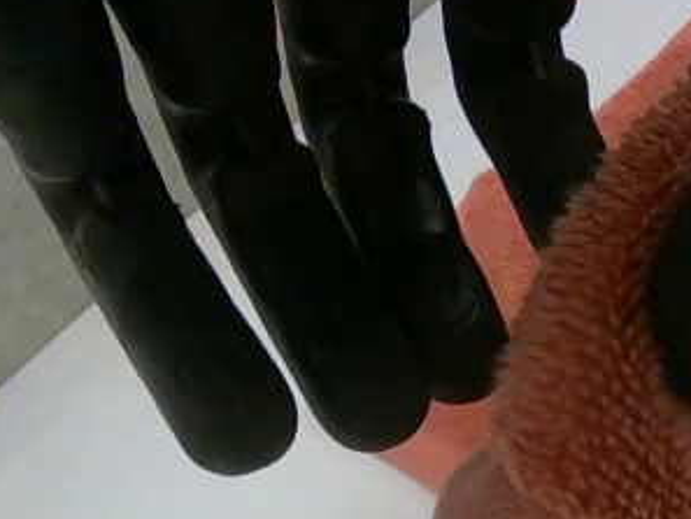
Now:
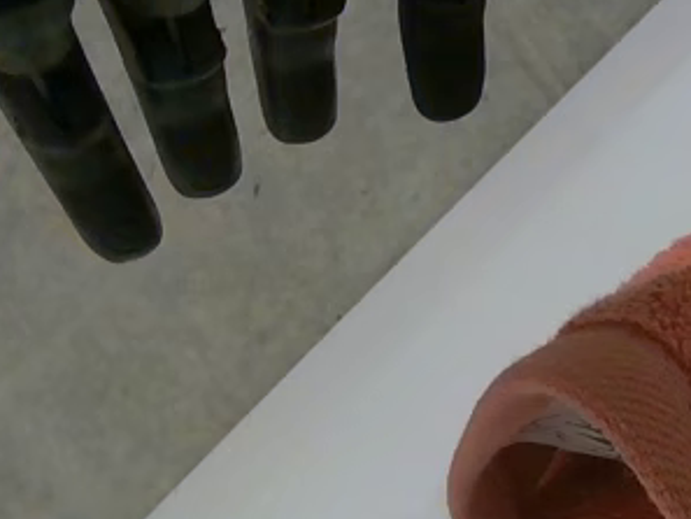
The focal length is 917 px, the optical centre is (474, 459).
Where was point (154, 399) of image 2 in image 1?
[51, 240]
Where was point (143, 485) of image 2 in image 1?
[38, 319]
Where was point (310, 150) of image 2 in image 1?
hidden
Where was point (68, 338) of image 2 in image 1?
out of view
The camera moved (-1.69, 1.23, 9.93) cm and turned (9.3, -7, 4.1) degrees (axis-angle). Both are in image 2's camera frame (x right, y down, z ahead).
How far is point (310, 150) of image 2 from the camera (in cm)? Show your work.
Same point in image 1: hidden, so can't triangulate
Estimated depth ≈ 60.4 cm
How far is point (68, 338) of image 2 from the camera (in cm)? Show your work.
Same point in image 1: out of view, so can't triangulate
Estimated depth ≈ 58.0 cm
